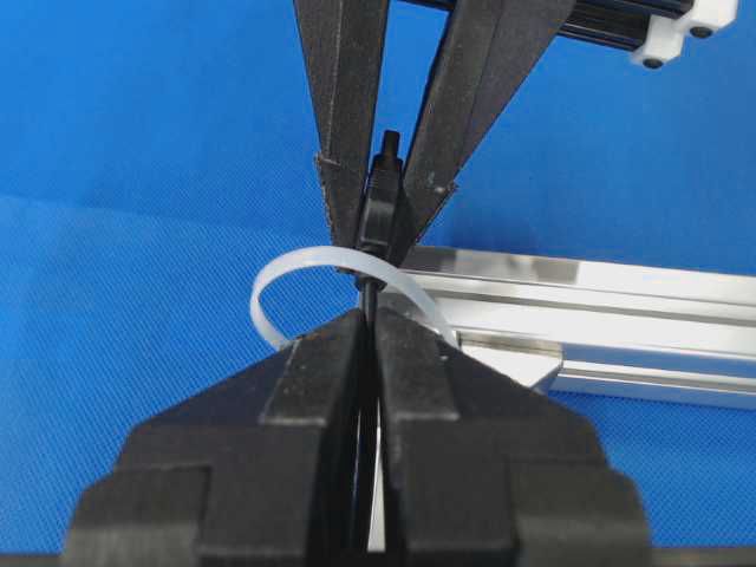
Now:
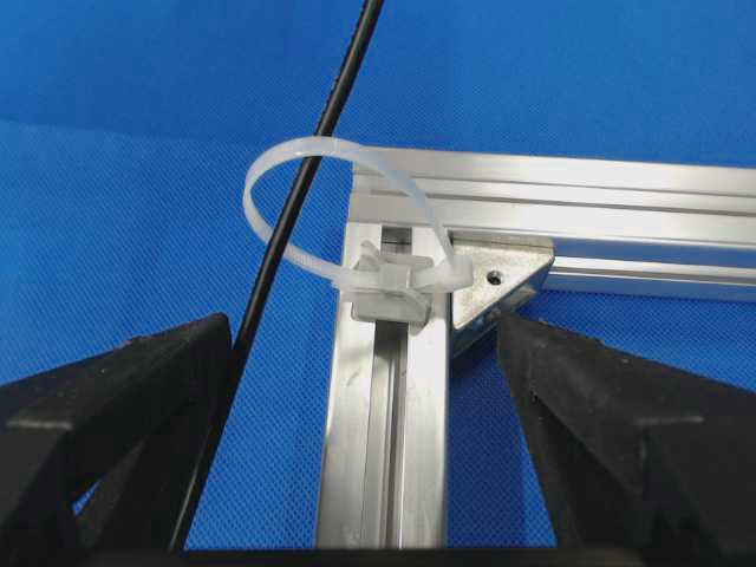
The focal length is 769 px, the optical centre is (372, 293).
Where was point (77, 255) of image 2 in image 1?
[78, 338]
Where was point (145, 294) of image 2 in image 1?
[146, 381]
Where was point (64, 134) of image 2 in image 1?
[72, 211]
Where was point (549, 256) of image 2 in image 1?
[558, 360]
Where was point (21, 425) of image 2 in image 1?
on the gripper
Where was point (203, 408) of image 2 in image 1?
on the gripper
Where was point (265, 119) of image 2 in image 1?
[274, 203]
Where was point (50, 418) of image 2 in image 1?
on the gripper
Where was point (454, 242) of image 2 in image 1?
[462, 343]
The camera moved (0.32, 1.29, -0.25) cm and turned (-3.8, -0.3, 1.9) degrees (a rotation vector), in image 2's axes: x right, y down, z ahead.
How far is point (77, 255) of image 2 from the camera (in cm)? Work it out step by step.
In image 1: (78, 338)
Lens distortion: small
With the camera's turn undone = (78, 338) rotated by (3.8, 0.3, -1.9) degrees = (84, 297)
Parallax in y = 297 - 255 = 42 px
Pixels from centre = 297 - 293 = 4 px
Depth = (focal length * move down - pixels from centre * move ahead) / parallax = (769 * 1.29 - 4 * (-0.25)) / 42 = (992.01 - (-1)) / 42 = 993.01 / 42 = 23.6 cm
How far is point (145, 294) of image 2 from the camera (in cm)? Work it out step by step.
In image 1: (146, 381)
Lens distortion: small
With the camera's turn undone = (146, 381) rotated by (3.8, 0.3, -1.9) degrees = (154, 337)
Parallax in y = 337 - 294 = 43 px
Pixels from centre = 337 - 293 = 44 px
Depth = (focal length * move down - pixels from centre * move ahead) / parallax = (769 * 1.29 - 44 * (-0.25)) / 43 = (992.01 - (-11)) / 43 = 1003.01 / 43 = 23.3 cm
